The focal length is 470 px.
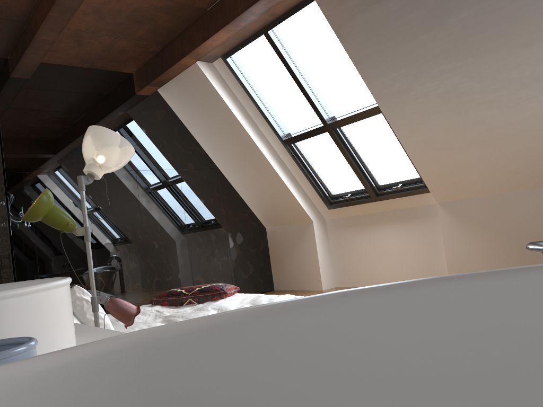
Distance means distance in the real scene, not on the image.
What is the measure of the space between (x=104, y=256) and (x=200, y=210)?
5.08 ft

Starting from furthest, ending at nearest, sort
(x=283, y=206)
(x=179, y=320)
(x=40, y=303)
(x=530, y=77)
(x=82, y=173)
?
(x=283, y=206) > (x=82, y=173) > (x=530, y=77) > (x=179, y=320) > (x=40, y=303)

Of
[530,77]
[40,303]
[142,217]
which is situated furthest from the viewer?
[142,217]

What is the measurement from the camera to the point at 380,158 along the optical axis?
18.6ft

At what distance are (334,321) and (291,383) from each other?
32 mm

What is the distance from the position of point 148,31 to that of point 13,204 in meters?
2.49

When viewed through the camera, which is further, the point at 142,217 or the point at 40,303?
the point at 142,217

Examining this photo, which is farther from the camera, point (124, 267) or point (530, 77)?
point (124, 267)

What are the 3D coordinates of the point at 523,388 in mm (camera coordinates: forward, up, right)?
(206, -81, 110)

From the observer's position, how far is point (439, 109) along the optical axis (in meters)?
4.47

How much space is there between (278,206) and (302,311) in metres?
6.82

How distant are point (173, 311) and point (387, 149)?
3116 millimetres

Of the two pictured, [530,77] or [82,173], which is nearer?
[530,77]

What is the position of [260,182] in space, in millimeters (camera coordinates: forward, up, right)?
(6858, 305, -159)

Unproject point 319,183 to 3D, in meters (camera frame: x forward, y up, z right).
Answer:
(6.53, 0.28, 0.67)

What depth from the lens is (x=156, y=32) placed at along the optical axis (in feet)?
17.6

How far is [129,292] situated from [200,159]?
2.19m

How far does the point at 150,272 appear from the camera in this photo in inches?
247

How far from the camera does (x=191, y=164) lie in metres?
6.91

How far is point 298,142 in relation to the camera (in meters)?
6.26

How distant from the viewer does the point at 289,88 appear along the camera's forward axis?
5694mm

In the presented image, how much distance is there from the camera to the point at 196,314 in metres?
3.40

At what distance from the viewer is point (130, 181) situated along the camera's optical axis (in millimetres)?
6275
